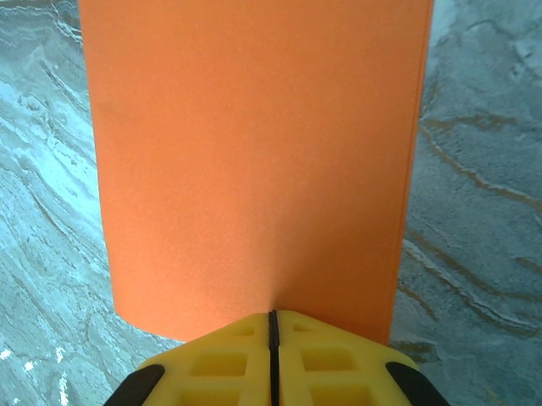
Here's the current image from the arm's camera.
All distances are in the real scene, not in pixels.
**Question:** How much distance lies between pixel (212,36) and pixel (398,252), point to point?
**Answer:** 0.066 metres

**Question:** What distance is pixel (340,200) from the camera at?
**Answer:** 0.075 metres

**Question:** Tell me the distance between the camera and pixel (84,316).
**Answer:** 0.144 metres

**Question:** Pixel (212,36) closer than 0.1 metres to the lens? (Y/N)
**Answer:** Y

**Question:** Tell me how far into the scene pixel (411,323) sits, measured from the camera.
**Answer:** 0.076 metres

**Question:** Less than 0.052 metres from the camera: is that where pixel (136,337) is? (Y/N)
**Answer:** N

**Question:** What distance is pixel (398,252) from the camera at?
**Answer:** 0.073 metres

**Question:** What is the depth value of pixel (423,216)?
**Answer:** 0.068 metres

